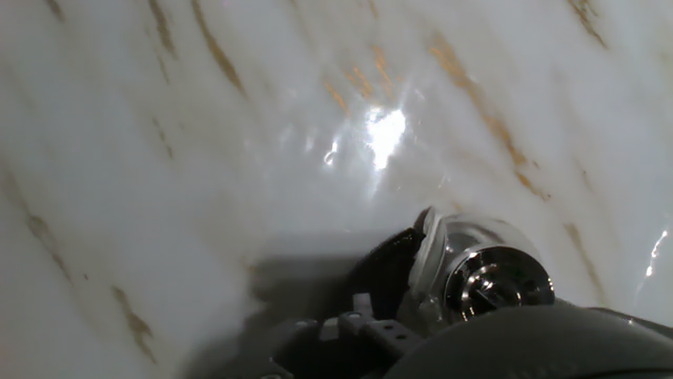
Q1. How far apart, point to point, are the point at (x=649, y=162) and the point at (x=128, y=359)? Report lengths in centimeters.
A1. 36.3

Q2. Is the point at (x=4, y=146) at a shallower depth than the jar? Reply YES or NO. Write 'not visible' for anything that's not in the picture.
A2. NO

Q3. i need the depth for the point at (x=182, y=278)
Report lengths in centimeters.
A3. 30.8

